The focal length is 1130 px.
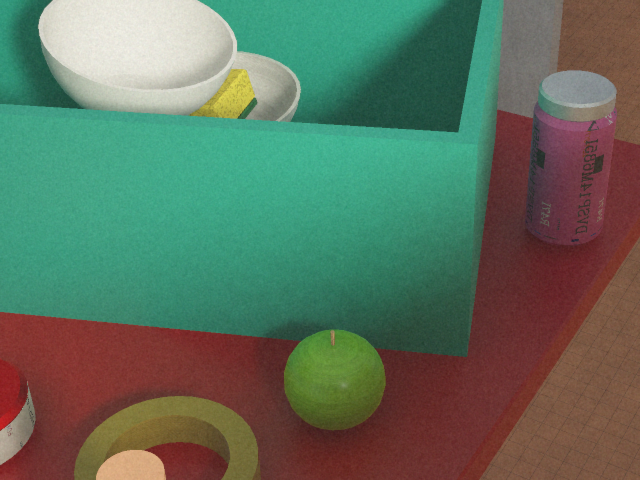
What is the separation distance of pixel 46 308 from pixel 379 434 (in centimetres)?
27.1

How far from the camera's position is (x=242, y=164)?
28.30 inches

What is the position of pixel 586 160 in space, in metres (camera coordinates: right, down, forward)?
(0.194, -0.058, 0.823)

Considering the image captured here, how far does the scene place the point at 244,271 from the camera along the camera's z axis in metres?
0.770

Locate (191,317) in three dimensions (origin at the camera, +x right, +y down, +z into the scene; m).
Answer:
(-0.092, 0.055, 0.804)

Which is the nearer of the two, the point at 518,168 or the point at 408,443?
the point at 408,443

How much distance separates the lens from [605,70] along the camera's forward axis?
2.508 metres

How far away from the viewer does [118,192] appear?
751 millimetres

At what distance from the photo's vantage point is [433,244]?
727 millimetres

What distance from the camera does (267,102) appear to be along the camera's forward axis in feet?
3.139

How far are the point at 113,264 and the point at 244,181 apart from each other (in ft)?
0.416

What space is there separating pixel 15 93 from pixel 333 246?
342 mm

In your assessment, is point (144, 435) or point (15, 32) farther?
point (15, 32)

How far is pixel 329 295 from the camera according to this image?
0.768 metres

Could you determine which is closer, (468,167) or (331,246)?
(468,167)

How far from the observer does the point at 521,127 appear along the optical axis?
3.365ft

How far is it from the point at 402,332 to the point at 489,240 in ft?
0.489

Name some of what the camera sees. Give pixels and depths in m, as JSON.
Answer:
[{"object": "jar", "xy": [570, 157], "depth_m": 0.822}]
